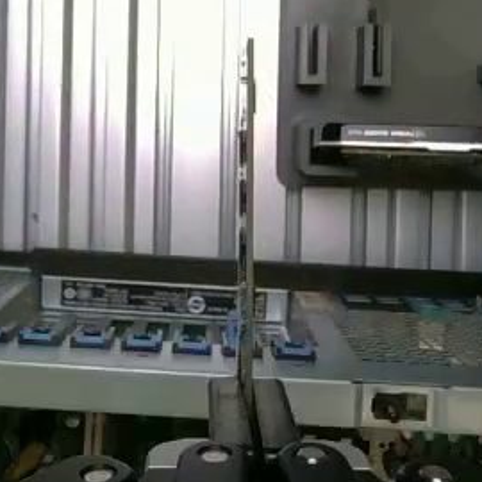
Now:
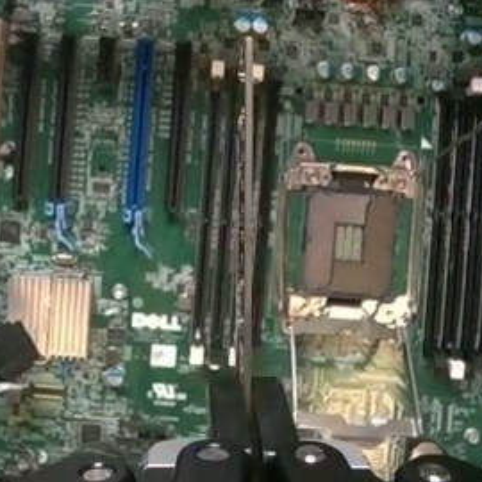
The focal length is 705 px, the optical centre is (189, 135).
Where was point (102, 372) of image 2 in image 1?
out of view
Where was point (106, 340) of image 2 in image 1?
out of view
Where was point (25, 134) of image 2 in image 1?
out of view
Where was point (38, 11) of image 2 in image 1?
hidden
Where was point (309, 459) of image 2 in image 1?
on the gripper
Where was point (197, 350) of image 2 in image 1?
out of view
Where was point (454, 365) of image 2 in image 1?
out of view
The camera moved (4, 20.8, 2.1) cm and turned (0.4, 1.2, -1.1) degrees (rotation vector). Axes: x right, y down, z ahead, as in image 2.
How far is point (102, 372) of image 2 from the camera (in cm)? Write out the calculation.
Same point in image 1: out of view, so can't triangulate
Estimated depth ≈ 38.1 cm
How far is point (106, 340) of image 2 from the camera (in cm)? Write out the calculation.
Same point in image 1: out of view, so can't triangulate
Estimated depth ≈ 38.1 cm
